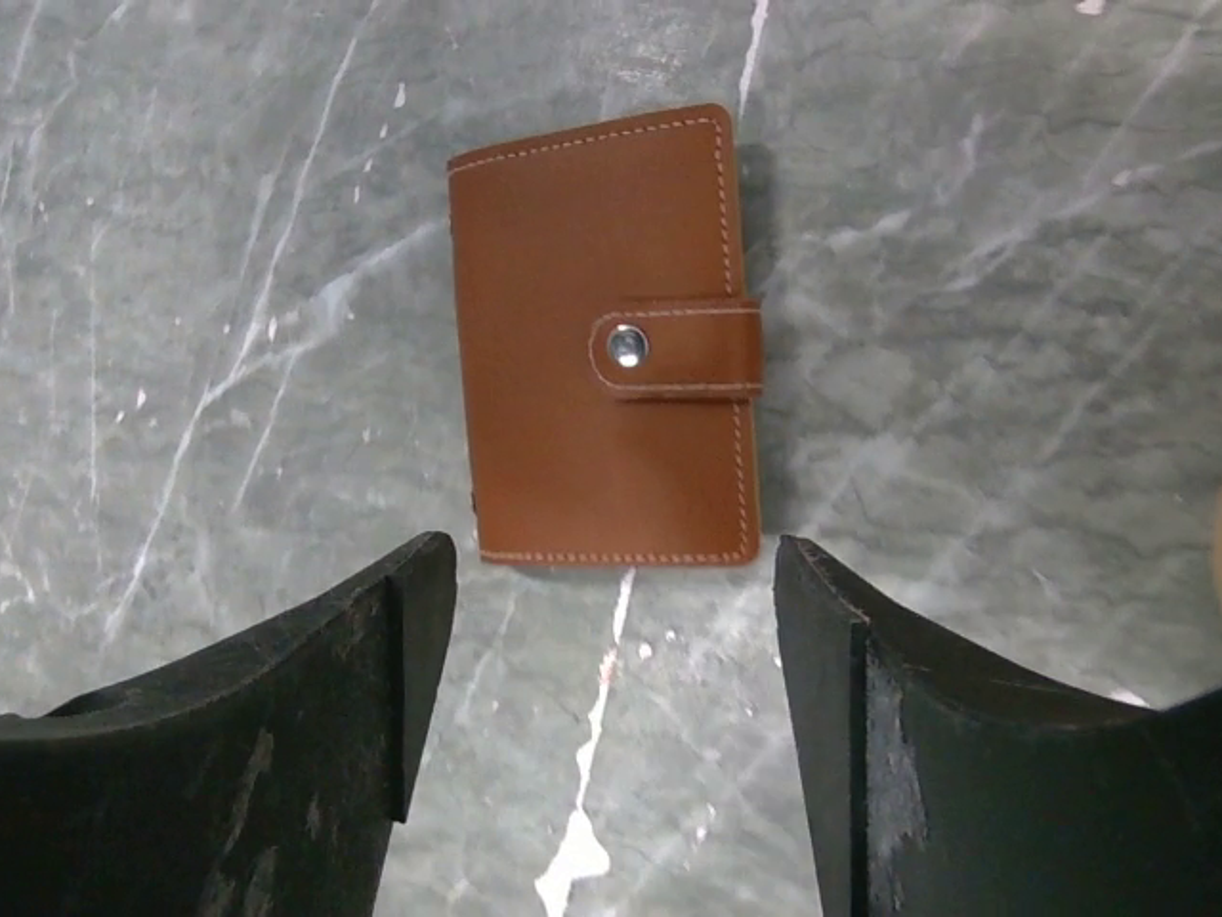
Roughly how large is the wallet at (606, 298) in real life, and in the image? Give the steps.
Actual size ≈ 10.3 cm
Opposite edges: (592, 126), (630, 564)
Size in pixels = √((630 - 592)² + (564 - 126)²) = 440 px
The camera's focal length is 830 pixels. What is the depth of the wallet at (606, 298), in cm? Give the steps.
Depth = focal length × actual size / size in pixels = 830 × 10.3 / 440 = 19.4 cm
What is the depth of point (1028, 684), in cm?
8.0
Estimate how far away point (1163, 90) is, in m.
0.163
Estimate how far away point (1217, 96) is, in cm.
16.0
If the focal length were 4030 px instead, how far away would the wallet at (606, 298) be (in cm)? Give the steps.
Depth = focal length × actual size / size in pixels = 4030 × 10.3 / 440 = 94.3 cm
